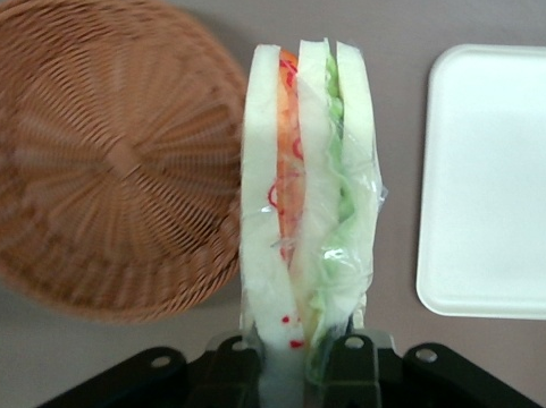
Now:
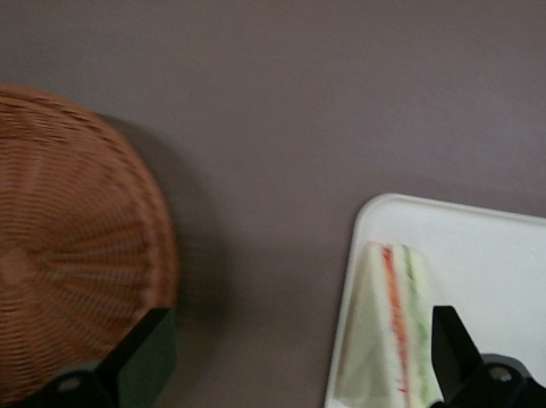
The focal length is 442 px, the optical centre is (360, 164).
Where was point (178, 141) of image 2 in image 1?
[243, 21]
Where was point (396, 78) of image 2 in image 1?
out of view
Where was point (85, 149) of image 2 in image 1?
[159, 40]
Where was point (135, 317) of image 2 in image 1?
[238, 192]
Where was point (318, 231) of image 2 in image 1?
[392, 94]
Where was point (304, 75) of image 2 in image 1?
out of view
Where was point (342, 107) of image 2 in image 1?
out of view
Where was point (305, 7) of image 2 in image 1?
out of view
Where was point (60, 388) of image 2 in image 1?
on the gripper
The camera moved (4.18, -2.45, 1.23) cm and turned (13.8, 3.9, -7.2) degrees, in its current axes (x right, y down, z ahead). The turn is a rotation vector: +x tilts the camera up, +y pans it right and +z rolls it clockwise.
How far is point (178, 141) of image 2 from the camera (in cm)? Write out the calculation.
In image 1: (243, 21)
Lens distortion: small
With the camera's turn undone = (243, 21) rotated by (-13.8, -3.9, 7.2) degrees = (229, 116)
Shift in x = 229 - 178 = 51 px
Pixels from centre = 229 - 360 = -131 px
Depth = (focal length × move right - pixels from centre × move ahead) / shift = (442 × 4.18 - (-131) × 1.23) / 51 = (1847.56 - (-161.13)) / 51 = 2008.69 / 51 = 39.4 cm
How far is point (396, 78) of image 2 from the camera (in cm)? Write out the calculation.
In image 1: out of view, so can't triangulate
Estimated depth ≈ 40.6 cm
